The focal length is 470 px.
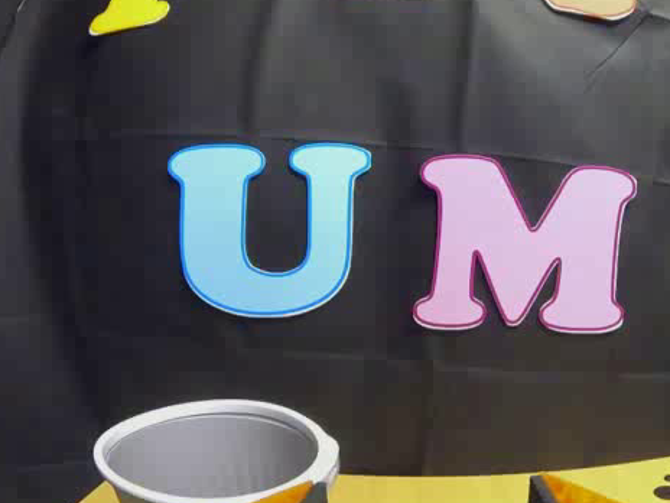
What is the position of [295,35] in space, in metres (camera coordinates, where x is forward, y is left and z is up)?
(0.585, 0.068, 0.343)

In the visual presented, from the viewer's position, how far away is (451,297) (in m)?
0.591

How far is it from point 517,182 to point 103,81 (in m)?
0.648

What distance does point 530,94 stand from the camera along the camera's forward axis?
0.565 metres

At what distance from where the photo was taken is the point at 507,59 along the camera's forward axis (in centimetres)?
56.3

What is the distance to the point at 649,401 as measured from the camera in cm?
55.8

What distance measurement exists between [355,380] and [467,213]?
299 millimetres

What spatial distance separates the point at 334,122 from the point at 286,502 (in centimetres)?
54.7

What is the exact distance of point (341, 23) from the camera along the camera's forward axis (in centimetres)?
57.9

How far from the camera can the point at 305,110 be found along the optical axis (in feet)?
1.946

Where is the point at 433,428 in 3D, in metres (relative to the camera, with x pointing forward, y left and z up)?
(0.605, -0.135, -0.288)

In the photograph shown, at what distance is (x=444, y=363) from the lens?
0.598 meters

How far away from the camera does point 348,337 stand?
0.608 meters

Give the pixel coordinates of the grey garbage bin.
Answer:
[215, 463]

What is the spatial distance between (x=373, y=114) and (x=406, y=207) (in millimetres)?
148
